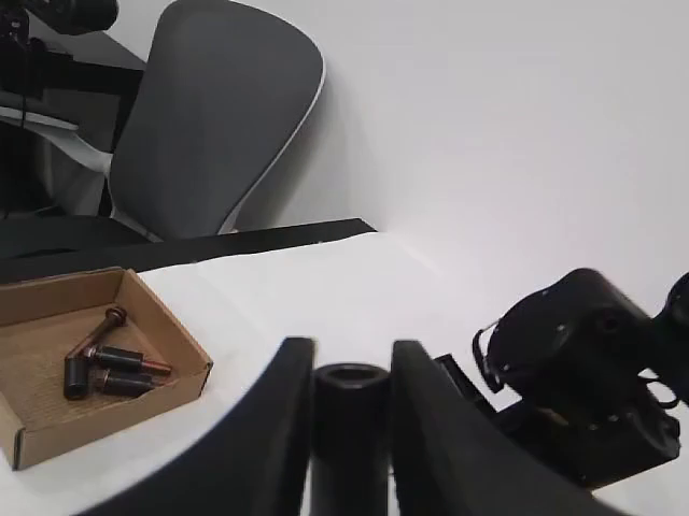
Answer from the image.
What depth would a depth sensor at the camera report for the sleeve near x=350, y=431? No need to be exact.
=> 0.10 meters
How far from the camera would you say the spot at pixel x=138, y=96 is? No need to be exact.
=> 1.21 meters
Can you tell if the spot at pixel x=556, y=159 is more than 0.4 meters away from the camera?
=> yes
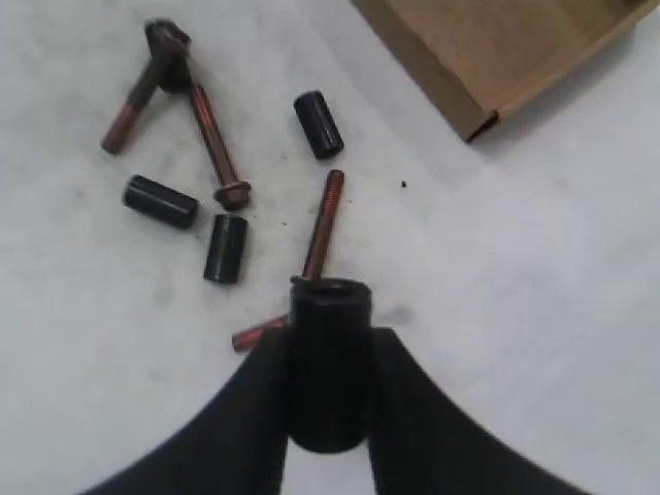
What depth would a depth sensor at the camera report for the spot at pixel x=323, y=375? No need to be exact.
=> 0.10 meters
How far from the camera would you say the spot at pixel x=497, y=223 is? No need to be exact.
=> 0.30 meters
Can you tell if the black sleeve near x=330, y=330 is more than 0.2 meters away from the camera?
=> no
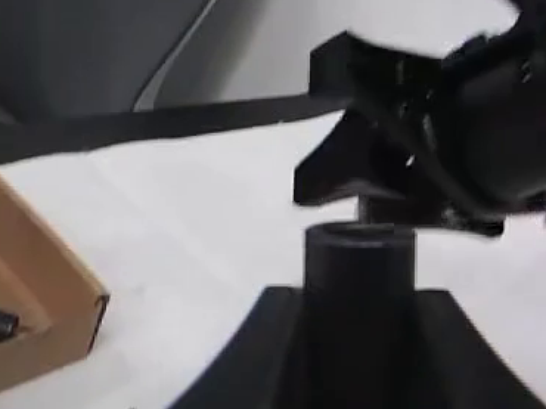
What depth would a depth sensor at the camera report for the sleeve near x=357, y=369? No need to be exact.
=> 0.10 meters
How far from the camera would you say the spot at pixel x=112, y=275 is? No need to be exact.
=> 0.49 meters
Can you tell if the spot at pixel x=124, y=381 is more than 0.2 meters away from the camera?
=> yes
